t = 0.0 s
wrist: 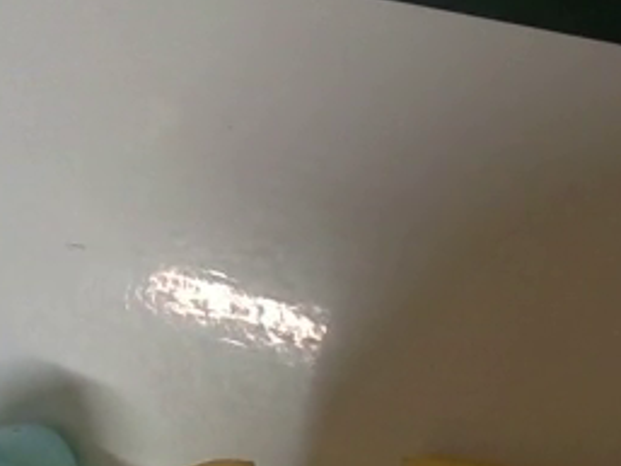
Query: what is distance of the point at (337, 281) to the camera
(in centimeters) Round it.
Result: Around 9 centimeters.
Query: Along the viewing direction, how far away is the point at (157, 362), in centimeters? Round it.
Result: About 10 centimeters.
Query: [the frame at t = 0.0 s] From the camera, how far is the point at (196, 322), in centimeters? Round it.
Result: Depth: 10 centimeters.
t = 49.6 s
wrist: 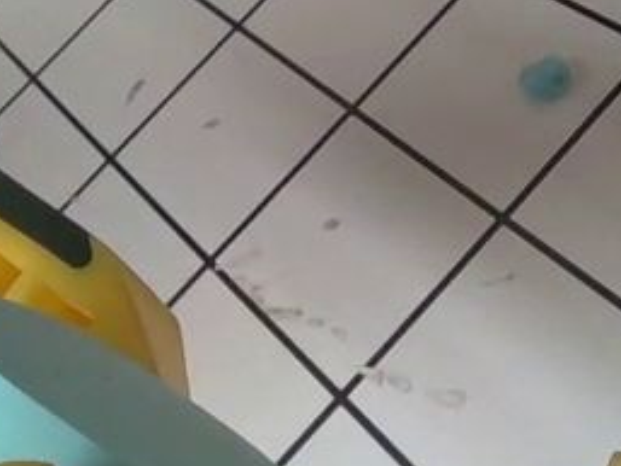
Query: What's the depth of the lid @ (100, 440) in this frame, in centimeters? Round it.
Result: Depth: 10 centimeters.
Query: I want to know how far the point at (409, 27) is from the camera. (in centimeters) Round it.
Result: 47 centimeters.
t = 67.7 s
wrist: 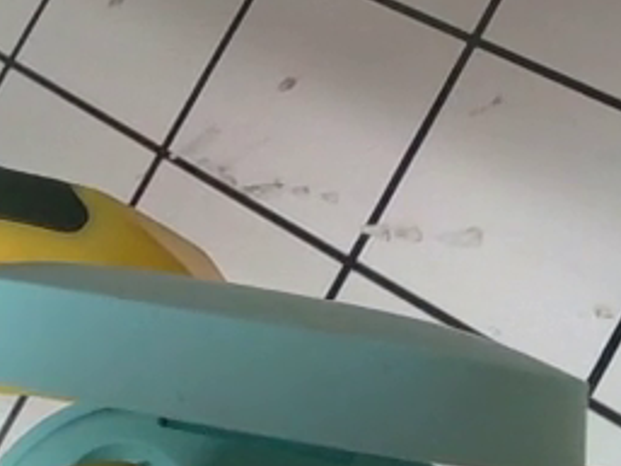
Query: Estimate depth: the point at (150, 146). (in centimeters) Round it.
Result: Looks like 42 centimeters.
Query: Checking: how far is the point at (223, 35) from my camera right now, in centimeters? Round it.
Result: Roughly 41 centimeters.
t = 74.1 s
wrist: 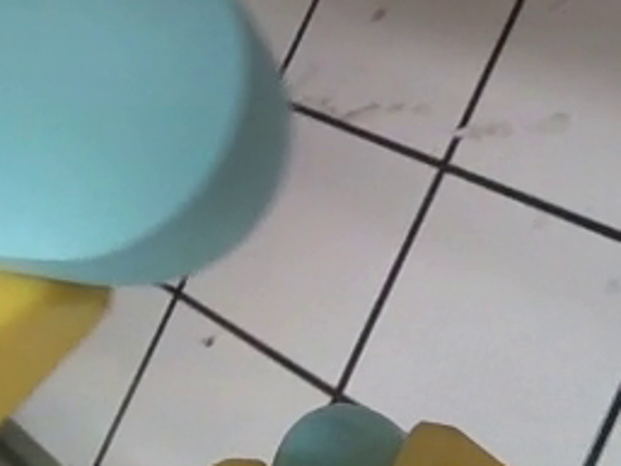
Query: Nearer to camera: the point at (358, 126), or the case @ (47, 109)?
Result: The case @ (47, 109) is nearer the lens.
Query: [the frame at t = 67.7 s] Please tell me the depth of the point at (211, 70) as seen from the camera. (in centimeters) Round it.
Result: I'd say 41 centimeters.
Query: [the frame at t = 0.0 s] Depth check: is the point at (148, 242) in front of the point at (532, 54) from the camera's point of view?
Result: nope
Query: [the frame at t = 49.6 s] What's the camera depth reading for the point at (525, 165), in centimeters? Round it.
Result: I'd say 41 centimeters.
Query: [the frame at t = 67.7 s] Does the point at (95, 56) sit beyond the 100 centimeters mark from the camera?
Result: nope
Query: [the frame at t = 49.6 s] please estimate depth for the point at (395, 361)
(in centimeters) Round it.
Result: Somewhere near 39 centimeters.
